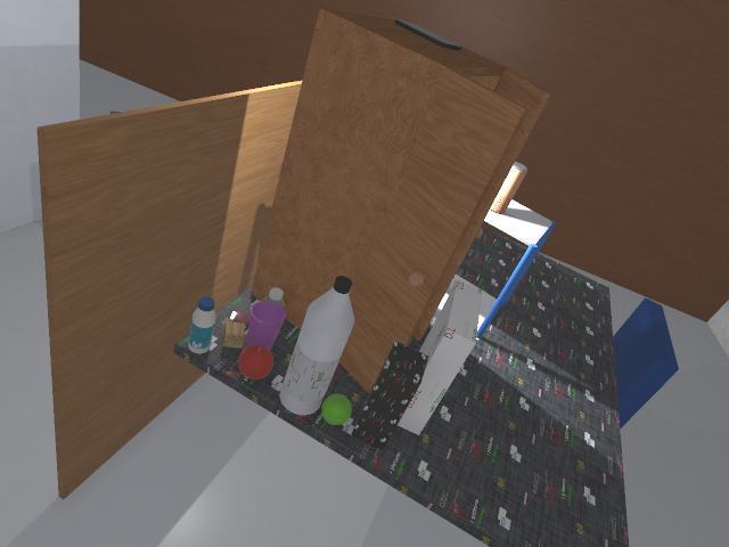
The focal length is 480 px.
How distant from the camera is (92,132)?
0.97 m

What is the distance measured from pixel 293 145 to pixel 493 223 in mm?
556

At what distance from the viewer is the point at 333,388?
1046 mm

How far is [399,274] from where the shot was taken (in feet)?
3.04

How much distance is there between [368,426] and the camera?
937 millimetres

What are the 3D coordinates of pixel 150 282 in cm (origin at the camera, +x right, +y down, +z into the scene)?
(-62.6, 2.5, 141.3)

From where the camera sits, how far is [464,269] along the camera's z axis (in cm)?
166.3

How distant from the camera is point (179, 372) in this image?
1.89 m

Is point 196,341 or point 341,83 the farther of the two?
point 196,341

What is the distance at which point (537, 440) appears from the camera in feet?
3.66

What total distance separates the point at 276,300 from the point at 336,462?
1160 mm

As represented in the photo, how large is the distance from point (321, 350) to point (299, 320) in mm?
301

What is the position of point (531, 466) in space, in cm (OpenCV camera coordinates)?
(36.2, 41.9, 104.7)

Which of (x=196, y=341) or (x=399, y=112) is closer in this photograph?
(x=399, y=112)

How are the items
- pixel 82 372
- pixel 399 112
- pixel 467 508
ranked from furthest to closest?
pixel 82 372, pixel 467 508, pixel 399 112

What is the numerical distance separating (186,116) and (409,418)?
901 mm

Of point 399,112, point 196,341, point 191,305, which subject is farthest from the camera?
point 191,305

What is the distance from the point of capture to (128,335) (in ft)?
4.73

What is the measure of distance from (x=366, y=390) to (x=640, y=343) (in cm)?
157.0

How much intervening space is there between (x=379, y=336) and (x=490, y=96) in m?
0.51

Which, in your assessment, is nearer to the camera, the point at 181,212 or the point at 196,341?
the point at 196,341

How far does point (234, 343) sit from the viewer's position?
1.04 m

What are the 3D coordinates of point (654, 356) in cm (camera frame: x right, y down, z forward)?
(114.7, 32.7, 190.8)
